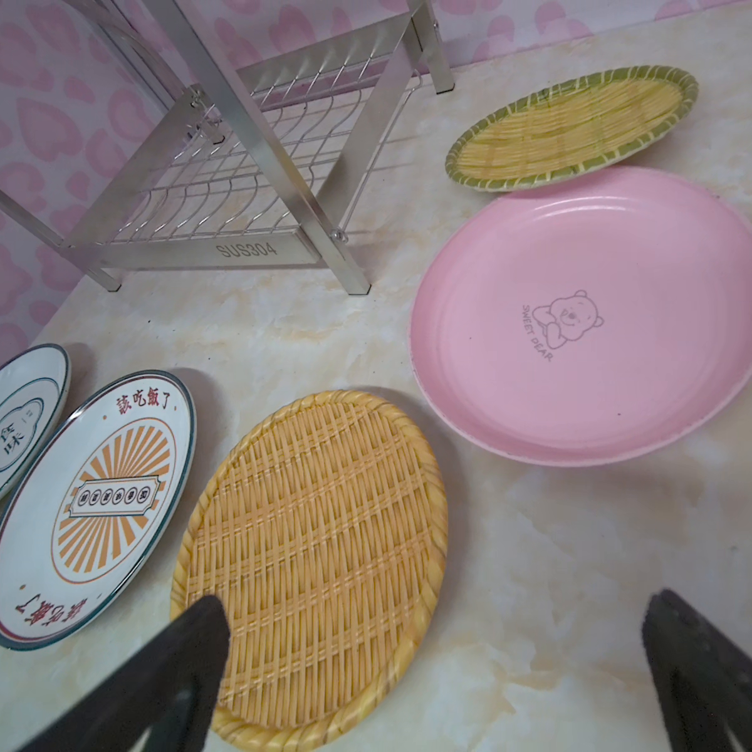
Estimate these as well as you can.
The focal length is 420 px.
Q1. Moving the white dark-rimmed plate at (83,521) the greatest distance sideways to touch a side border, which border, right or left, would it touch?
A1. right

Q2. Pushed sideways the short way to the frame's border, which border does the pink plate at (593,311) hit, left or right?
A2. right

